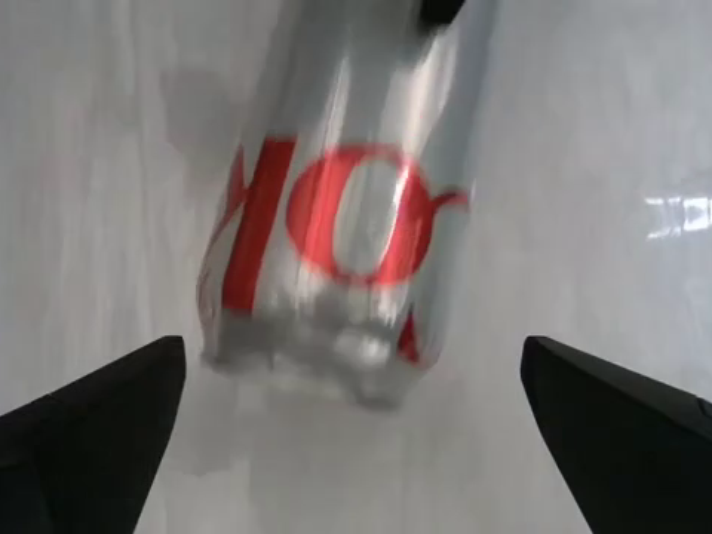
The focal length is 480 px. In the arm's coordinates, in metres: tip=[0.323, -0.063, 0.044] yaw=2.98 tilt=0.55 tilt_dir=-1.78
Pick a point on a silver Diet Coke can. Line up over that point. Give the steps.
Silver Diet Coke can: pixel (325, 276)
Spot straight below the gripper: (349, 355)
Offset right in the picture ≈ -0.007 m
Offset up in the picture ≈ 0.015 m
Picture right, in the arm's axes = (cos(yaw), sin(yaw)) = (cos(2.98), sin(2.98)) = (-0.987, 0.161)
Picture up, in the arm's axes = (-sin(yaw), cos(yaw)) = (-0.161, -0.987)
Move = offset right × picture right + offset up × picture up = -0.007 × (-0.987, 0.161) + 0.015 × (-0.161, -0.987) = (0.004, -0.016) m
Target = tip + move = (0.323, -0.063) + (0.004, -0.016) = (0.327, -0.079) m
Distance to move = √(0.004² + (-0.016)²) = 0.016 m
Lined up before the move (within 0.02 m)? 0.016 < 0.02, so yes
